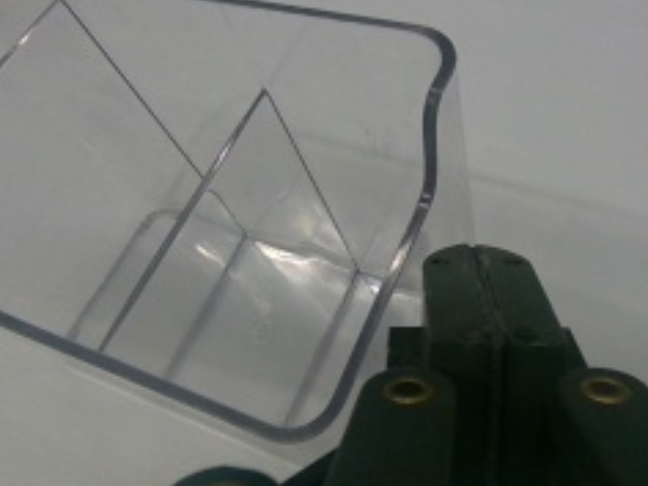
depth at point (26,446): 19.0 cm
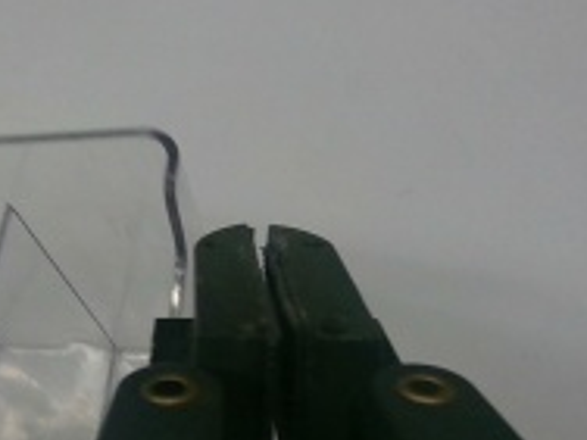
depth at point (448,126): 24.4 cm
